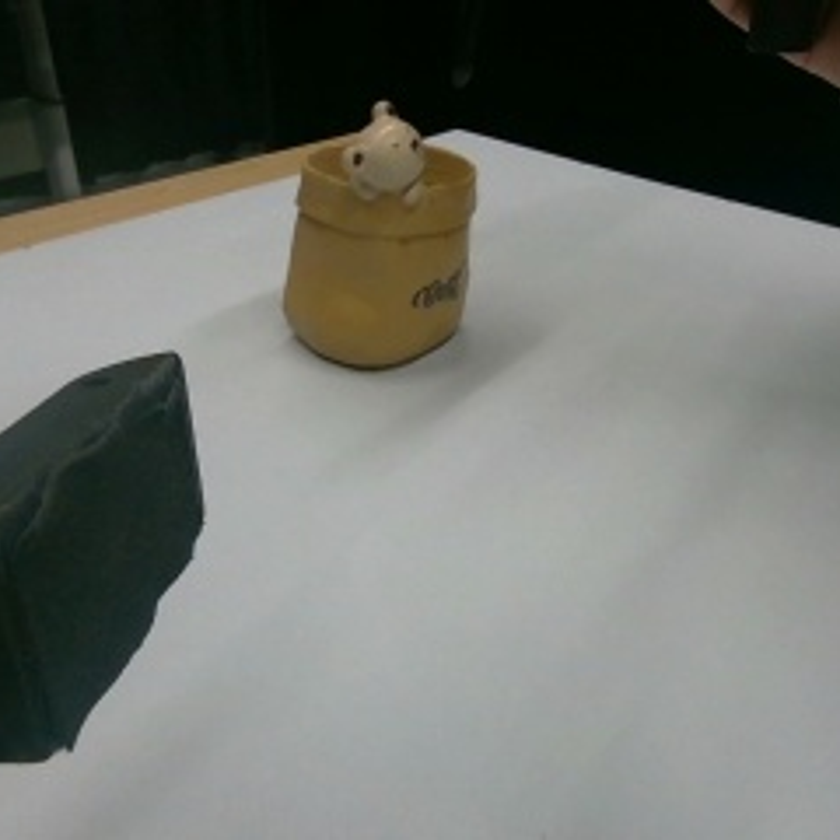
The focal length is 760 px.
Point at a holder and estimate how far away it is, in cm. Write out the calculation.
Location: (376, 264)
Edges: (364, 370), (400, 120)
Size in pixels = √((400 - 364)² + (370 - 120)²) = 253 px
Actual size ≈ 10.2 cm
Depth = focal length × actual size / size in pixels = 760 × 10.2 / 253 = 30.6 cm
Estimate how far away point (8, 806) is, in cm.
16.5
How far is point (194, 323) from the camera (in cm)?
35.4
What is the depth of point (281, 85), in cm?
145.5
